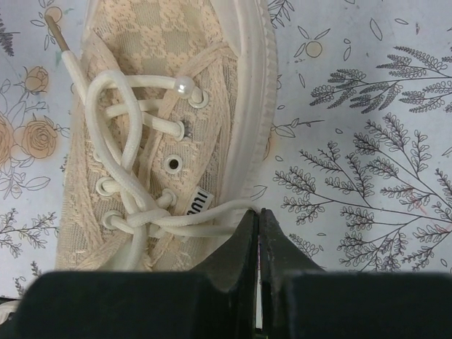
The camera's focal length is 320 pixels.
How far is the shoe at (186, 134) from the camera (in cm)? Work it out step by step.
Physical span ~ 9.2 cm
Edge pixels: (71, 137), (268, 132)
Span in the image = sqrt((268 - 71)**2 + (137 - 132)**2) = 197 px
Distance from the camera = focal length * physical span / span in the image = 320 * 9.2 / 197 = 14.9 cm
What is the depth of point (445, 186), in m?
0.17
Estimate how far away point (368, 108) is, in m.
0.18
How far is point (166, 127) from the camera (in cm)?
13.7
